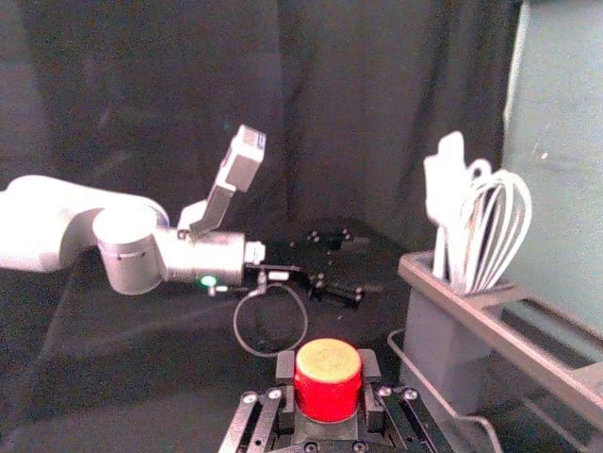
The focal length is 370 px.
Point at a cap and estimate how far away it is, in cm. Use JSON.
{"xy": [329, 385], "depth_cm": 12.6}
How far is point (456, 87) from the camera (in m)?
0.821
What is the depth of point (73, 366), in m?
0.404
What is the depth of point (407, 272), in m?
0.298
